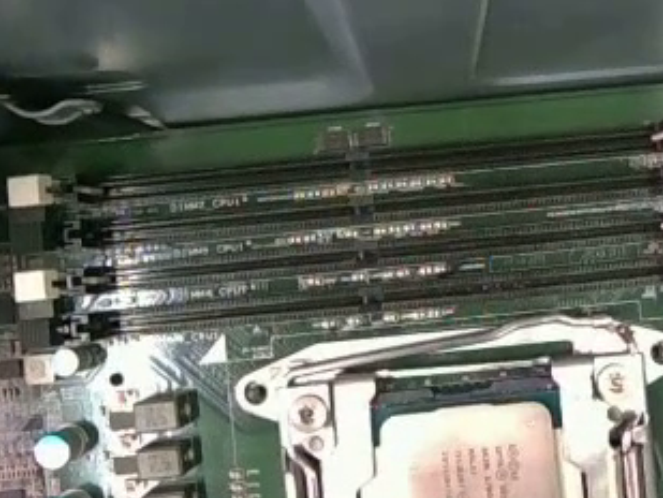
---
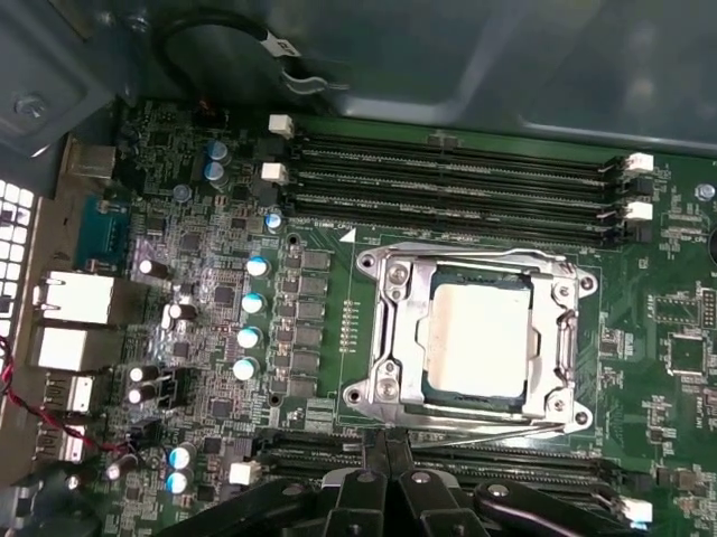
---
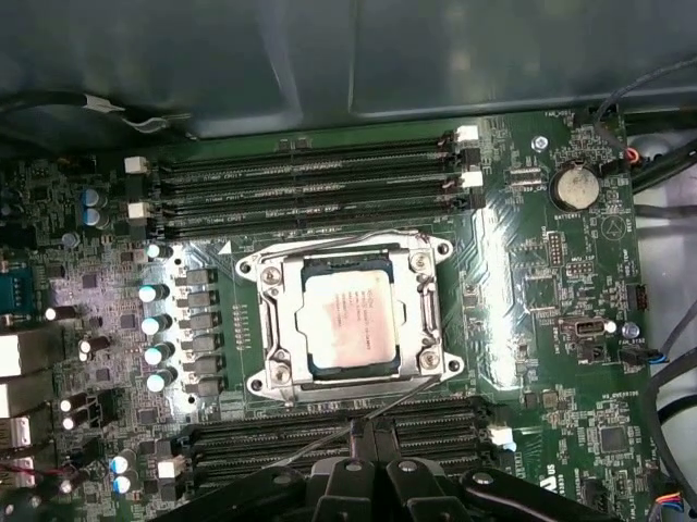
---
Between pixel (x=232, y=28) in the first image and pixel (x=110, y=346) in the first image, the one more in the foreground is pixel (x=232, y=28) in the first image.
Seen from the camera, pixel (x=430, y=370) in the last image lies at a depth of 203 millimetres.
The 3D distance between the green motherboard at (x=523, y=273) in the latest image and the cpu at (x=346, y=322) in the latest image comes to 90 millimetres.
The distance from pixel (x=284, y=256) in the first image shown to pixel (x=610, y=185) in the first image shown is 78 millimetres.
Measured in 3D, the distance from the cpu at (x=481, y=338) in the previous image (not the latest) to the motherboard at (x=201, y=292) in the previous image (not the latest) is 118 millimetres.
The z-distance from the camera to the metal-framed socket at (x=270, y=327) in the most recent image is 204 millimetres.
